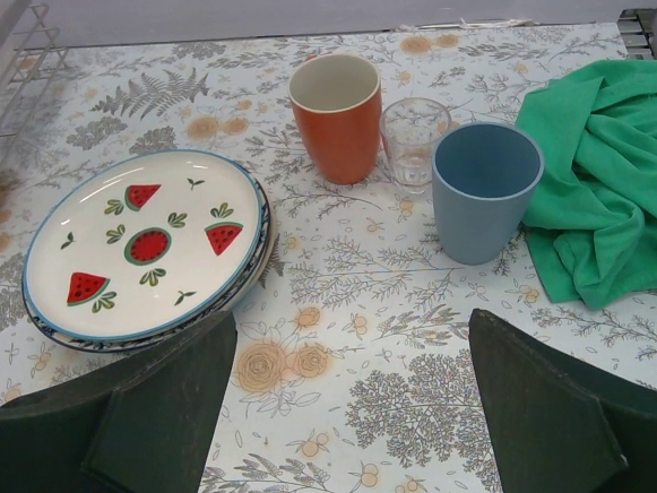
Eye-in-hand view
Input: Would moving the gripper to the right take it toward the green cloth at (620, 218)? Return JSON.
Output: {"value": true}
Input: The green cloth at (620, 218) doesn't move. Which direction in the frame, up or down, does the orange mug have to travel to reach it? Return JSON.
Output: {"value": "down"}
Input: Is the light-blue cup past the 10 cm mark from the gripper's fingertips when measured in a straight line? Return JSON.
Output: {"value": true}
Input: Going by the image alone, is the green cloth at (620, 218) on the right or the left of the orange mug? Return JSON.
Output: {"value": "right"}
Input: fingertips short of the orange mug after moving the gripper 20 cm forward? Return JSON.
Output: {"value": true}
